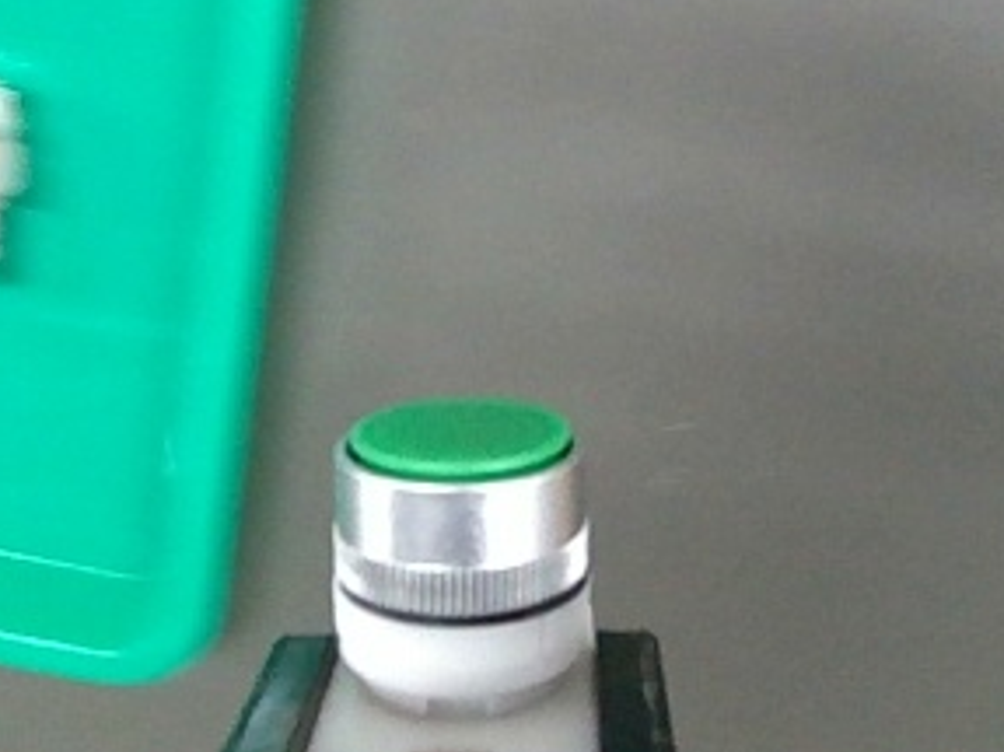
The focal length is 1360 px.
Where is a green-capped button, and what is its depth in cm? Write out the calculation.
Location: (460, 438)
Endpoints: (348, 440), (571, 440)
Span in pixels = 571 − 348 = 223 px
Physical span ≈ 2.5 cm
Distance = focal length × physical span / span in pixels = 1360 × 2.5 / 223 = 15.2 cm
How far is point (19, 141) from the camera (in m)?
0.416
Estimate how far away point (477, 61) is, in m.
0.402
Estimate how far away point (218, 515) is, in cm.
43.4
